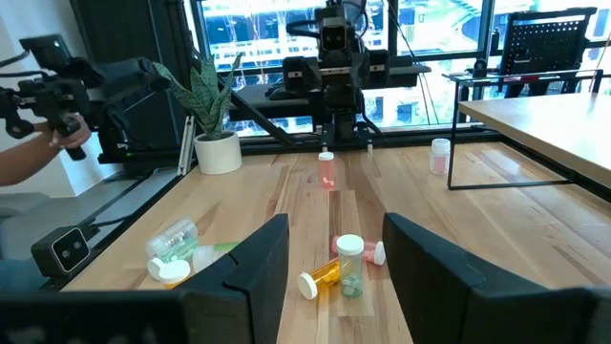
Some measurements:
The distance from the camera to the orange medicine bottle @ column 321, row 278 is 32.6 cm.
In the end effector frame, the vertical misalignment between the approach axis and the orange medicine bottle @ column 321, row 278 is 16.3 cm down.
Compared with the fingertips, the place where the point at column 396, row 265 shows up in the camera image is lower.
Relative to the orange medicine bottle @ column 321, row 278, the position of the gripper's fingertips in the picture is higher.
